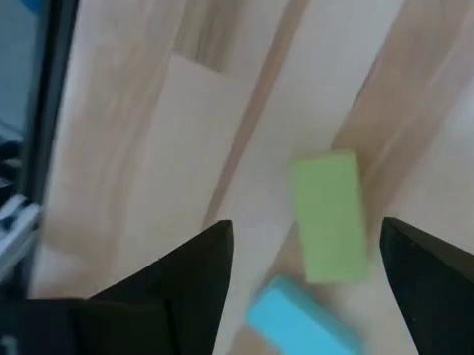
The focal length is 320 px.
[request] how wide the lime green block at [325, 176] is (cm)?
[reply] 2.6
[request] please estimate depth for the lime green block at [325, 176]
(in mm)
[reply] 125
